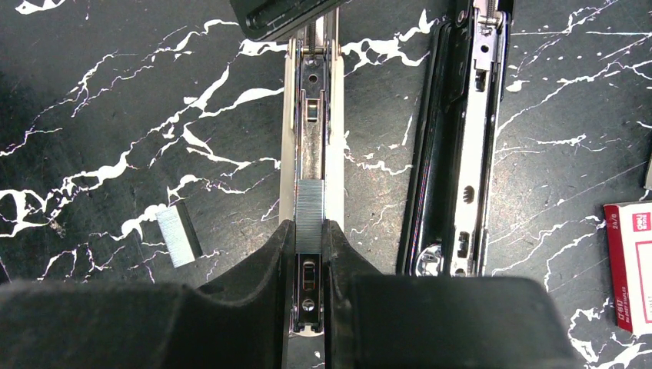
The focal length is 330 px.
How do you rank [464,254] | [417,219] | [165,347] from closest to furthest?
[165,347], [464,254], [417,219]

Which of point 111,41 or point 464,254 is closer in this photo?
point 464,254

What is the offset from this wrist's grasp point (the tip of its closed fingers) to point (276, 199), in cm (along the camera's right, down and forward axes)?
(-2.0, -1.1, 3.7)

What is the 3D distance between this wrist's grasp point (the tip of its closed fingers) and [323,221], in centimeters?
0.7

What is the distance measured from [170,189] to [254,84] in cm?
7.6

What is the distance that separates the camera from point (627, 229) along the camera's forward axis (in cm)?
17.4

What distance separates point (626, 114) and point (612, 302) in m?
0.11

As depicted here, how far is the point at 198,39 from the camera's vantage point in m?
0.19

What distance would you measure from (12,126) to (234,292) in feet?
0.68

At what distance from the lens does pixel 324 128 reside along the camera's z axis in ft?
0.53

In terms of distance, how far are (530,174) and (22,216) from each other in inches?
11.31

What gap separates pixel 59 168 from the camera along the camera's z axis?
0.19 m

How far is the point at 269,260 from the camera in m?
0.10

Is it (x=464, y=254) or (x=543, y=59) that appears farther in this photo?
(x=543, y=59)

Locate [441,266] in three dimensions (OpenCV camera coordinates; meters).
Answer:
(0.055, 0.038, 0.160)

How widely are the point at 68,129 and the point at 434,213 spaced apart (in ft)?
0.69

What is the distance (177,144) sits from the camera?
18.7cm

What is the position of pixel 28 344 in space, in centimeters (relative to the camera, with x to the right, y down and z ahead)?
(-2.7, 1.4, 3.0)

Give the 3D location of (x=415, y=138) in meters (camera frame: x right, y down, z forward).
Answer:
(0.050, -0.027, 0.186)

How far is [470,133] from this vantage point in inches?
6.21

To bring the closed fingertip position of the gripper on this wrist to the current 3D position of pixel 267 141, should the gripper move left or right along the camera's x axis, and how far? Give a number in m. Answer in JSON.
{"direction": "left", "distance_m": 0.025}

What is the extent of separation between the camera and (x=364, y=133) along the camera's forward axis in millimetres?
187

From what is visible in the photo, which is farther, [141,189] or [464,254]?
[141,189]

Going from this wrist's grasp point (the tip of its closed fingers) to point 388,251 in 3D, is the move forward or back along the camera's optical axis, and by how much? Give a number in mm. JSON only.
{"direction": "forward", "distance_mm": 36}

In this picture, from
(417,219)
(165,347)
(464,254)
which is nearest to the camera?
(165,347)

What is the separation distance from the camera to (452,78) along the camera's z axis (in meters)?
0.17

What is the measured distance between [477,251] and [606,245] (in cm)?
9.1
